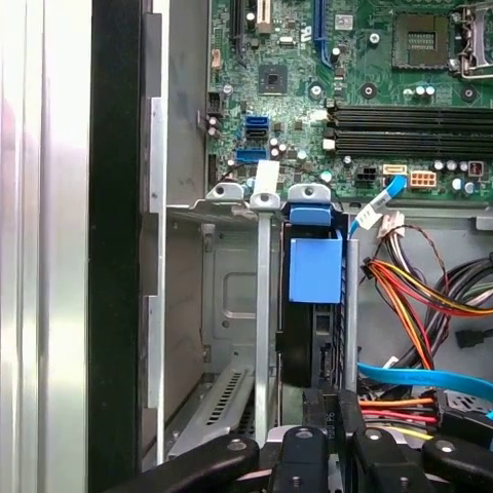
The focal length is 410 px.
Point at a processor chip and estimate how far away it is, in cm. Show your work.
Pixel: (421, 36)
Endpoints: (394, 41), (448, 43)
Apparent size = √((448 − 394)² + (43 − 41)²) = 54 px
True size ≈ 4.1 cm
Distance from the camera = focal length × true size / apparent size = 410 × 4.1 / 54 = 31.1 cm
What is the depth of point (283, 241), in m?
0.17
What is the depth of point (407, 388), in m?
0.25
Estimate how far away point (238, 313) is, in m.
0.32
